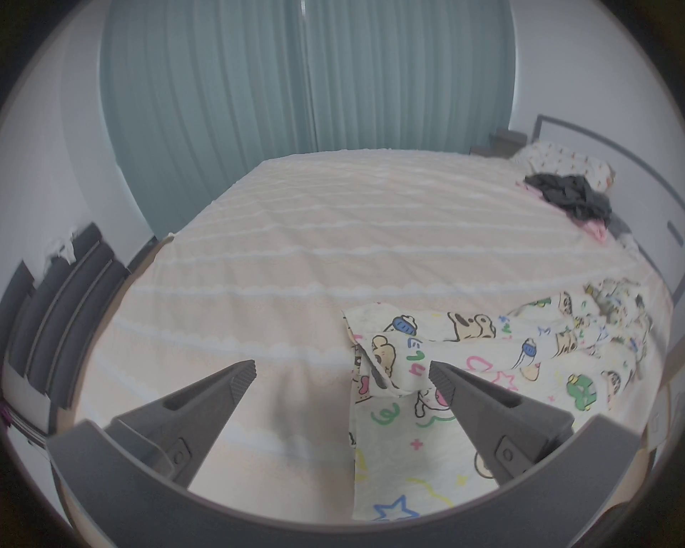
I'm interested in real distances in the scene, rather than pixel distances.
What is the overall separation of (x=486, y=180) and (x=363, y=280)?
668 mm

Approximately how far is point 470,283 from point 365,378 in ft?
0.557

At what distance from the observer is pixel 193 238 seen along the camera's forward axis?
0.354m

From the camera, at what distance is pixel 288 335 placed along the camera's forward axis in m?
0.174

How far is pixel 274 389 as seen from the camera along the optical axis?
13.6 cm

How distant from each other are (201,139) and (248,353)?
5.274ft

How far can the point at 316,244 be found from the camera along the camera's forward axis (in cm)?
28.2

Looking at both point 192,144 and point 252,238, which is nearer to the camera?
point 252,238

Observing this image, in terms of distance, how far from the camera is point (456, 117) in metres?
0.987

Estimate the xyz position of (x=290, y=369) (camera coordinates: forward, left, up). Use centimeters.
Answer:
(14.9, 4.6, -8.4)

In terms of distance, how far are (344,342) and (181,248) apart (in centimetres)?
41.1

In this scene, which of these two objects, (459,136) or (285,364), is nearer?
(285,364)

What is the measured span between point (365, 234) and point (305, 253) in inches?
3.94

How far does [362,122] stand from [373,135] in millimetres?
115

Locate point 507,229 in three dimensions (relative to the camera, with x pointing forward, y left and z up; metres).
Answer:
(0.290, -0.334, 0.089)

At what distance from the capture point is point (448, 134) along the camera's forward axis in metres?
1.085

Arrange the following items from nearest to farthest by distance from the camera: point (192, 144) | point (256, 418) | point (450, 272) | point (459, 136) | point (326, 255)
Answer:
point (256, 418)
point (450, 272)
point (326, 255)
point (192, 144)
point (459, 136)

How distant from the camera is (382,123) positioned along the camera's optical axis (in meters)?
1.021

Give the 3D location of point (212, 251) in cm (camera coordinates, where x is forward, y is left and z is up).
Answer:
(30.0, 24.0, 4.2)

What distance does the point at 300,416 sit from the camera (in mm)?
119

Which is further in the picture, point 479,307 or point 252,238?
point 252,238

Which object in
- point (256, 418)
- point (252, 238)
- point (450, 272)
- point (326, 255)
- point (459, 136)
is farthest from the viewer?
point (459, 136)

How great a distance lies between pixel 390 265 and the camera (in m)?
0.234
